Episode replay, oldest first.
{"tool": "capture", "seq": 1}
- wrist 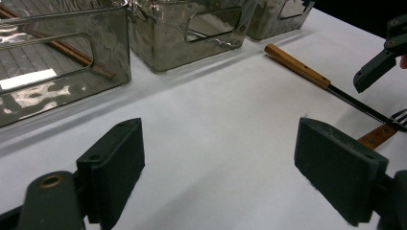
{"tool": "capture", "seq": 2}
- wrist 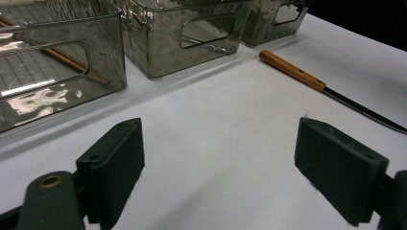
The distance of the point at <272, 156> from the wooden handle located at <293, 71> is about 15 centimetres.
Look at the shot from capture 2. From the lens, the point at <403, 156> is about 21 centimetres away.
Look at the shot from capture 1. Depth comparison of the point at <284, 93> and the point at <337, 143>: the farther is the point at <284, 93>.
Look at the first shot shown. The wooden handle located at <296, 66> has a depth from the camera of 28 centimetres.
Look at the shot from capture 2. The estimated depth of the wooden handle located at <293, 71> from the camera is 28 centimetres.
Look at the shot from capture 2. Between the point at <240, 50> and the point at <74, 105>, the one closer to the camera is the point at <74, 105>.
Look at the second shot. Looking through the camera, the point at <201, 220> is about 14 centimetres away.
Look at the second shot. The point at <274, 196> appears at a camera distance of 16 centimetres.
